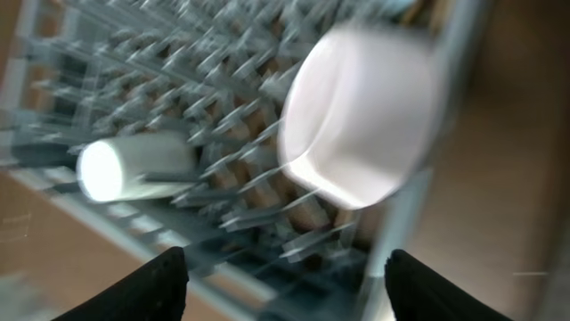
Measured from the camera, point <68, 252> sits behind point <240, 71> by 15 cm.
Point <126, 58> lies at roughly 39 cm from the camera.
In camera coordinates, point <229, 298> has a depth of 21 cm.
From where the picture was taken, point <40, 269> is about 48 cm away.
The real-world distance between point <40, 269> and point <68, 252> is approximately 9 cm.
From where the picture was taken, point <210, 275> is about 23 cm away.
